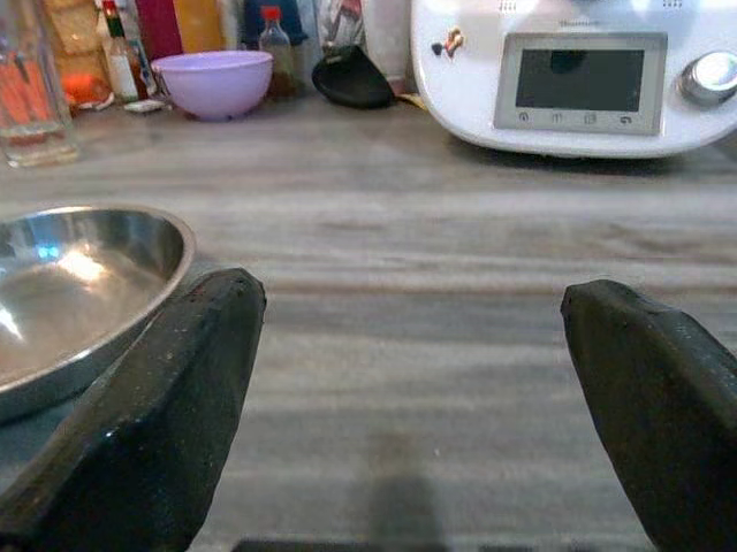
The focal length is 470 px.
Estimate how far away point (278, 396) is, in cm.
18.1
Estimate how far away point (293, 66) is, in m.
0.65
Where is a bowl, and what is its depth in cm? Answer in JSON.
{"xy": [213, 85], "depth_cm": 52.5}
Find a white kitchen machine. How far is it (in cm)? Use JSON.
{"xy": [551, 77], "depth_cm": 37.4}
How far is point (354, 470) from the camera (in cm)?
15.2
